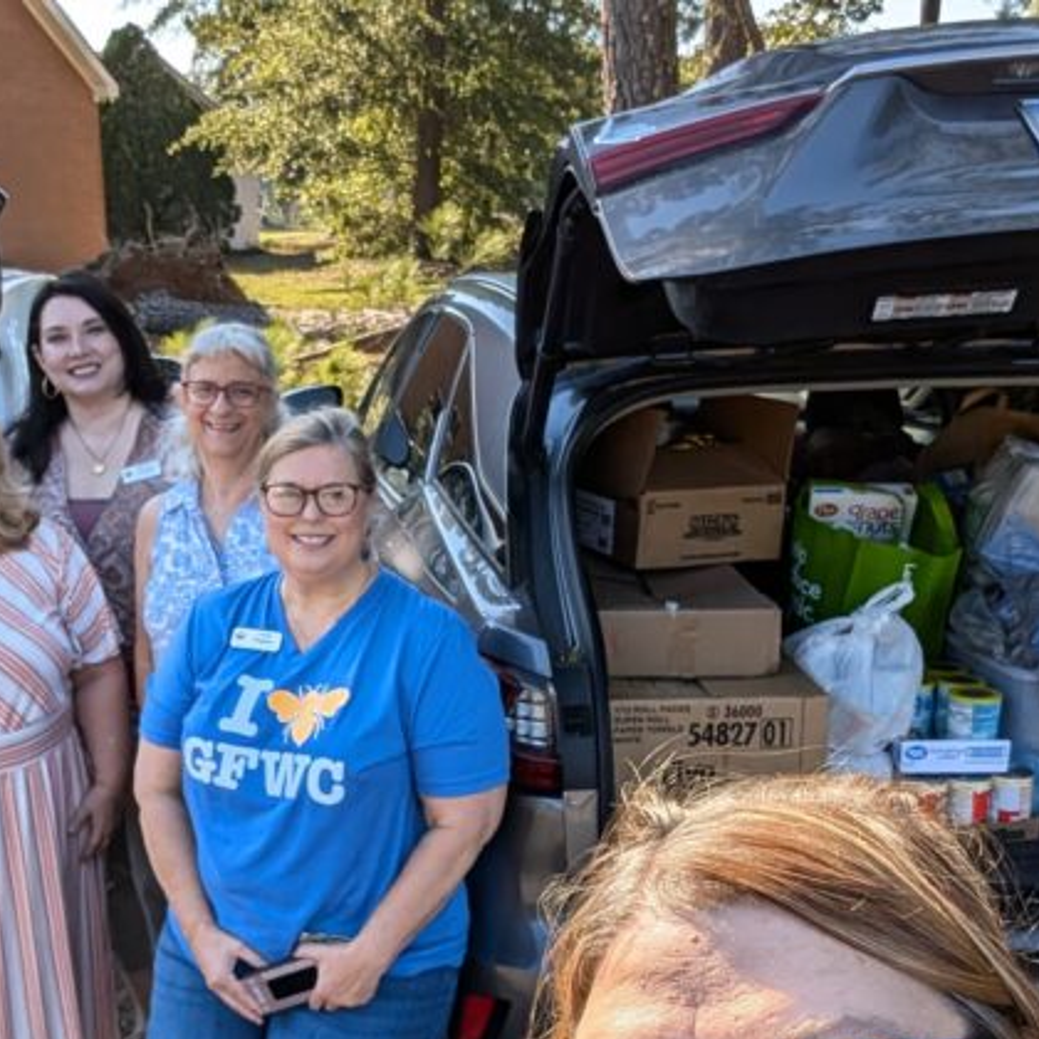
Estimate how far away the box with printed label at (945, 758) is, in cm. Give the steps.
Opposite edges: (893, 758), (1011, 758)
Actual size ≈ 25.2 cm
Size in pixels = 1011 − 893 = 118 px
Focal length ≈ 1330 px
Distance = focal length × actual size ÷ size in pixels = 1330 × 25.2 ÷ 118 = 284.0 cm
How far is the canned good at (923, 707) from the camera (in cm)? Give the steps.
Opposite edges: (926, 678), (920, 738)
Actual size ≈ 13.6 cm
Size in pixels = √((926 − 920)² + (738 − 678)²) = 60 px
Distance = focal length × actual size ÷ size in pixels = 1330 × 13.6 ÷ 60 = 301.5 cm
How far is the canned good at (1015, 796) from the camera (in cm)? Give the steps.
Opposite edges: (1012, 772), (1012, 826)
Actual size ≈ 11.5 cm
Size in pixels = 826 − 772 = 54 px
Distance = focal length × actual size ÷ size in pixels = 1330 × 11.5 ÷ 54 = 283.2 cm
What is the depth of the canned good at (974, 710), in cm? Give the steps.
Opposite edges: (940, 710), (1003, 710)
Actual size ≈ 13.6 cm
Size in pixels = 1003 − 940 = 63 px
Distance = focal length × actual size ÷ size in pixels = 1330 × 13.6 ÷ 63 = 287.1 cm
